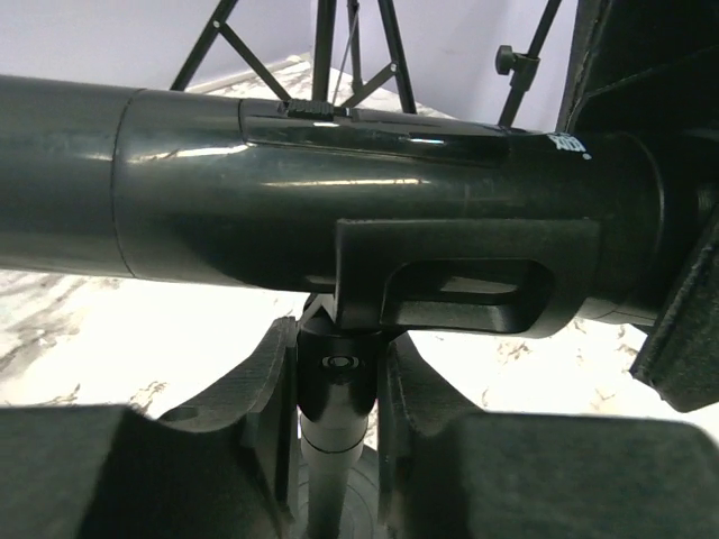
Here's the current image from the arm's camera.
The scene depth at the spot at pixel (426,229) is 8.4 centimeters.
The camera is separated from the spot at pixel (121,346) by 30.7 centimeters.
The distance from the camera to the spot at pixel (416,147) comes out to 8.6 centimeters.
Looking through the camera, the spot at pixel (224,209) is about 8.4 centimeters away.
